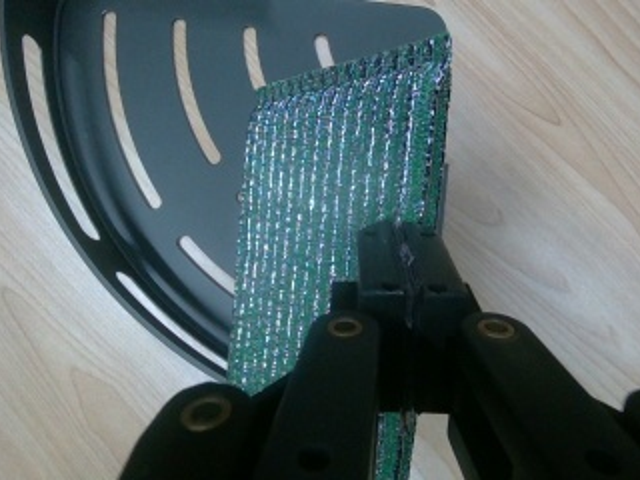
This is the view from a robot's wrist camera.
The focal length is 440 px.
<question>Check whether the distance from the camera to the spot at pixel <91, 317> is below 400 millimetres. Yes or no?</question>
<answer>yes</answer>
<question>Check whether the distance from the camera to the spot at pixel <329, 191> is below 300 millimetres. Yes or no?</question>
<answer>yes</answer>
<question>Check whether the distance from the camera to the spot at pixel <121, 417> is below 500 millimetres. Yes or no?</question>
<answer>yes</answer>
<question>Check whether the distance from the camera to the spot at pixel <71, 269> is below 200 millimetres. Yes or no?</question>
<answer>no</answer>
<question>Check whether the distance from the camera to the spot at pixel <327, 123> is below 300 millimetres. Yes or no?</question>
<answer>yes</answer>
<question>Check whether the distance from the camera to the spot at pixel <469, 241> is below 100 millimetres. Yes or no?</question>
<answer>no</answer>
